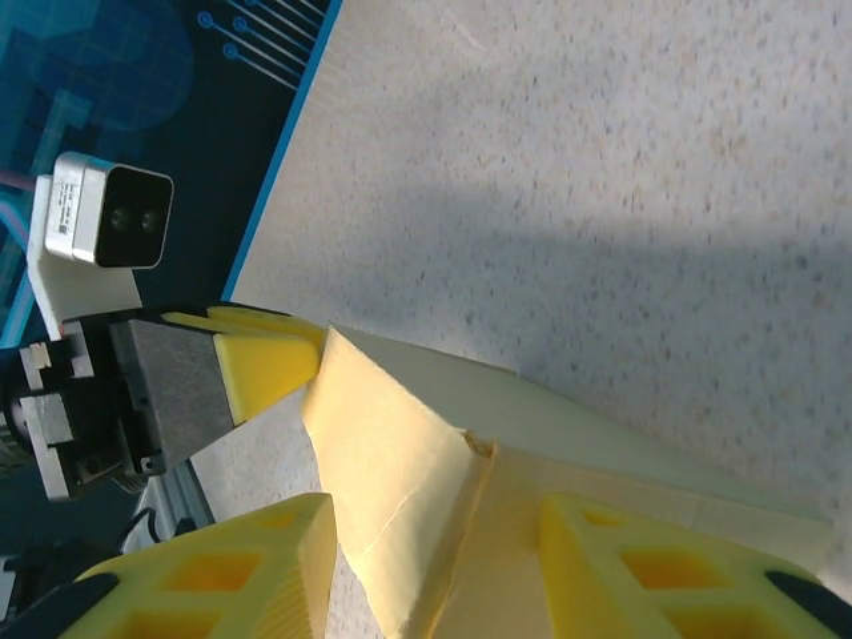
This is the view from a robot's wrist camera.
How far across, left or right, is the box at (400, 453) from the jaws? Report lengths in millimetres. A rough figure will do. My estimate is 8 mm to the left.
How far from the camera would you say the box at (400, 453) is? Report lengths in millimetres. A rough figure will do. Somewhere near 118 mm.
